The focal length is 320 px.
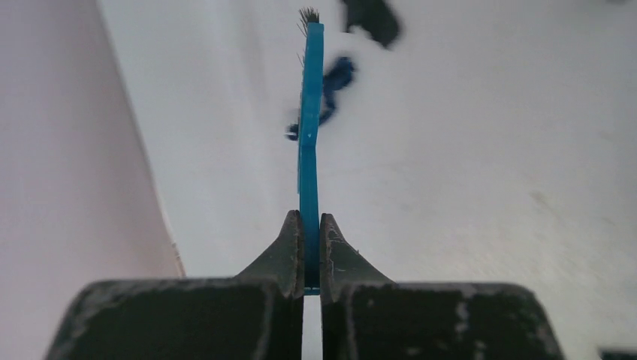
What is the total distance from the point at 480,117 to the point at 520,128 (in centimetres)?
3.5

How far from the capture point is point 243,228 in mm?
457

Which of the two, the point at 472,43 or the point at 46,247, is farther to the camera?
the point at 46,247

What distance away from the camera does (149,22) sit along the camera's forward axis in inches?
16.28

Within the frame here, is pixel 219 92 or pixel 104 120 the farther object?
pixel 104 120

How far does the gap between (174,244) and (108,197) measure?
4.91 inches

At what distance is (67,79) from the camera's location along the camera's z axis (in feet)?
1.498

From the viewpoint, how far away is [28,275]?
411 millimetres

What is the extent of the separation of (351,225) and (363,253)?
3.8 centimetres

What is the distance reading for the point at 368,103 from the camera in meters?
0.335

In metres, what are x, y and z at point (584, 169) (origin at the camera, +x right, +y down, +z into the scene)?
(0.231, -0.011, 0.280)

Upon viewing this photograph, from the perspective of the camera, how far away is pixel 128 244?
53.2 cm

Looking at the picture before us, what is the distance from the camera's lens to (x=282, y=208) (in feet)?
1.374

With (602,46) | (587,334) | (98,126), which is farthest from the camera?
(98,126)

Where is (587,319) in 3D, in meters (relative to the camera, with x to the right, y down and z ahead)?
(0.264, 0.136, 0.316)

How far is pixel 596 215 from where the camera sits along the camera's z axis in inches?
11.28

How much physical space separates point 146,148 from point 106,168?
81mm

